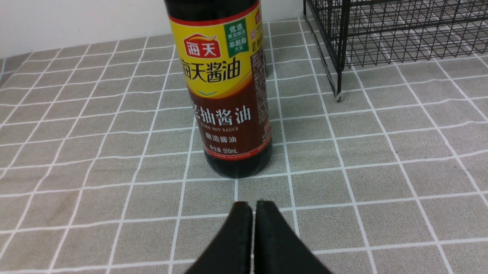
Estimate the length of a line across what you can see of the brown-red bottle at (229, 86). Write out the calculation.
Real span: about 5.9 cm
Edge pixels: (188, 90), (265, 83)
Span in pixels = sqrt((265 - 188)^2 + (90 - 83)^2) = 77 px
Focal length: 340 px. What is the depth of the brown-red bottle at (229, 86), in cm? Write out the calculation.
Distance = focal length * real span / span in pixels = 340 * 5.9 / 77 = 26.1 cm
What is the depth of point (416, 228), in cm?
25.5
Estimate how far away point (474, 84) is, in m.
0.376
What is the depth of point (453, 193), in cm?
27.5
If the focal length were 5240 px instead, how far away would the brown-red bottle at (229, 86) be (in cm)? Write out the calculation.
Distance = focal length * real span / span in pixels = 5240 * 5.9 / 77 = 401.5 cm
